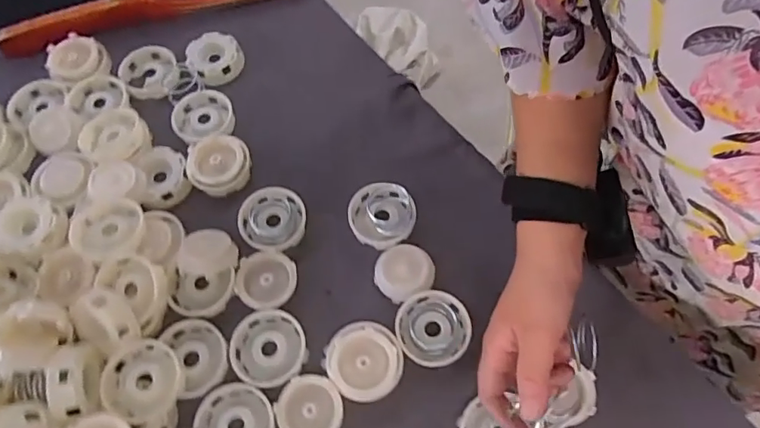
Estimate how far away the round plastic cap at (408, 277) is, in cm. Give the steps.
Opposite edges: (375, 285), (430, 257)
Physical size: about 5.6 cm
Size in pixels = sqrt((430 - 375)^2 + (285 - 257)^2) = 62 px
Focal length: about 520 px
Depth = focal length * physical size / size in pixels = 520 * 5.6 / 62 = 47.0 cm
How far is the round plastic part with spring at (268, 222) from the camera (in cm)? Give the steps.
Opposite edges: (237, 218), (306, 218)
Physical size: about 6.4 cm
Size in pixels = 306 - 237 = 69 px
Depth = focal length * physical size / size in pixels = 520 * 6.4 / 69 = 48.2 cm
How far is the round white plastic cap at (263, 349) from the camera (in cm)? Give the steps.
Opposite edges: (268, 309), (267, 388)
Physical size: about 6.6 cm
Size in pixels = sqrt((268 - 267)^2 + (388 - 309)^2) = 79 px
Depth = focal length * physical size / size in pixels = 520 * 6.6 / 79 = 43.4 cm
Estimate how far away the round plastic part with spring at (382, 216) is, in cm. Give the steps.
Opposite edges: (347, 215), (417, 215)
Physical size: about 6.5 cm
Size in pixels = 417 - 347 = 70 px
Depth = focal length * physical size / size in pixels = 520 * 6.5 / 70 = 48.3 cm
